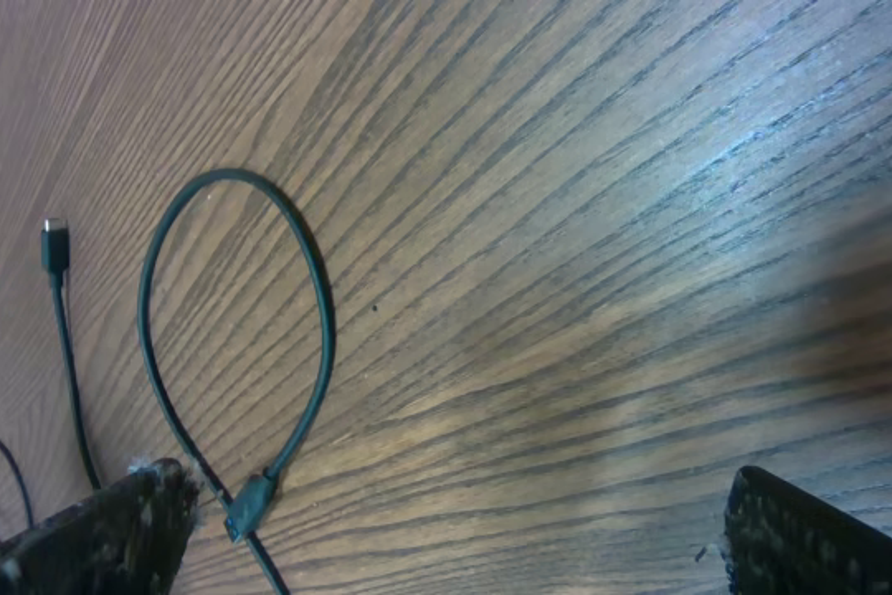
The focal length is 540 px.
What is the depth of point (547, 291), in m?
0.146
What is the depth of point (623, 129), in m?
0.129
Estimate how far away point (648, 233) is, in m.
0.129
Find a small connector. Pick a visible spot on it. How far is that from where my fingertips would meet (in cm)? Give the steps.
Where the fingertips would meet: at (468, 492), depth ≈ 9.5 cm
Small connector: at (53, 233), depth ≈ 30.5 cm
Ahead = object depth - fingertip depth = 30.5 - 9.5 = 21.0 cm
Right of the fingertips ≈ -23.9 cm
Down from the fingertips ≈ -7.0 cm
Total distance = √(ahead² + right² + down²) = √(21.0² + (-23.9)² + (-7.0)²) = 32.6 cm
